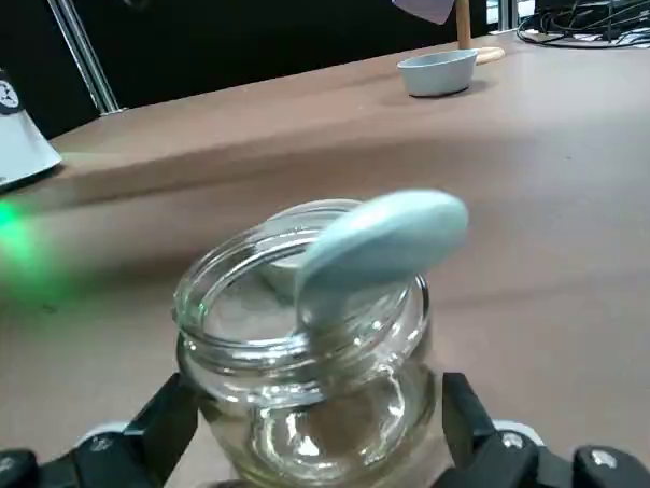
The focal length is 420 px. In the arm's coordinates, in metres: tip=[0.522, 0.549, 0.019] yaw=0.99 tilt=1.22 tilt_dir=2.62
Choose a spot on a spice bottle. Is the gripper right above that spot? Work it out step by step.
Spice bottle: at (304, 396)
Spot straight below the gripper: (323, 377)
Gap right in the image ≈ 0.000 m
Gap up in the image ≈ -0.027 m
Image right, in the arm's axes = (cos(yaw), sin(yaw)) = (cos(0.99), sin(0.99)) = (0.549, 0.836)
Image up, in the arm's axes = (-sin(yaw), cos(yaw)) = (-0.836, 0.549)
Move = gap right · image right + gap up · image up = 0.000 · (0.549, 0.836) + (-0.027) · (-0.836, 0.549) = (0.023, -0.015) m
Goal = tip + move = (0.522, 0.549) + (0.023, -0.015) = (0.545, 0.534) m
Length of the move = √(0.023² + (-0.015)²) = 0.027 m
Lined up (within 0.02 m)? 0.027 ≥ 0.02, so no
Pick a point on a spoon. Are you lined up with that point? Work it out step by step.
Spoon: at (378, 240)
Spot straight below the gripper: (323, 377)
Gap right in the image ≈ 0.029 m
Gap up in the image ≈ -0.005 m (as if seen from straight overhead; perspective puts the point's pixel above the landing spot)
Image right, in the arm's axes = (cos(yaw), sin(yaw)) = (cos(0.99), sin(0.99)) = (0.549, 0.836)
Image up, in the arm's axes = (-sin(yaw), cos(yaw)) = (-0.836, 0.549)
Move = gap right · image right + gap up · image up = 0.029 · (0.549, 0.836) + (-0.005) · (-0.836, 0.549) = (0.020, 0.021) m
Goal = tip + move = (0.522, 0.549) + (0.020, 0.021) = (0.542, 0.570) m
Length of the move = √(0.020² + 0.021²) = 0.029 m
Lined up (within 0.02 m)? 0.029 ≥ 0.02, so no
